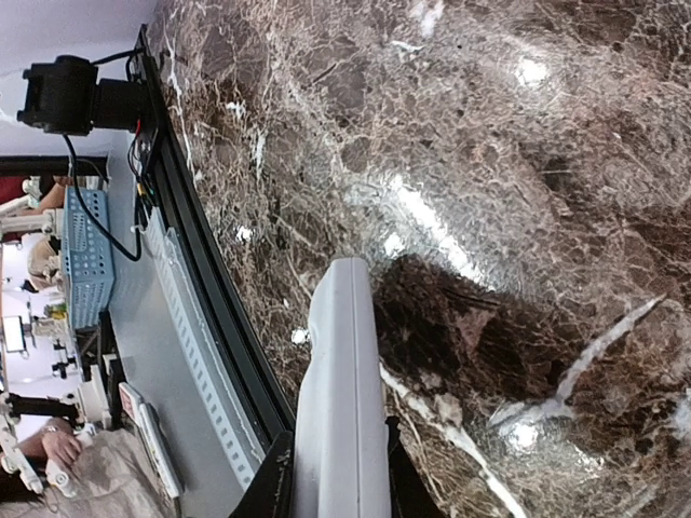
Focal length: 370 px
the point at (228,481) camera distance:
28.4cm
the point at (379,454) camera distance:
6.7cm
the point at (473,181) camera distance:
11.6cm
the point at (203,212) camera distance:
27.0cm
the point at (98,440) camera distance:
68.9cm
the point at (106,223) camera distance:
59.5cm
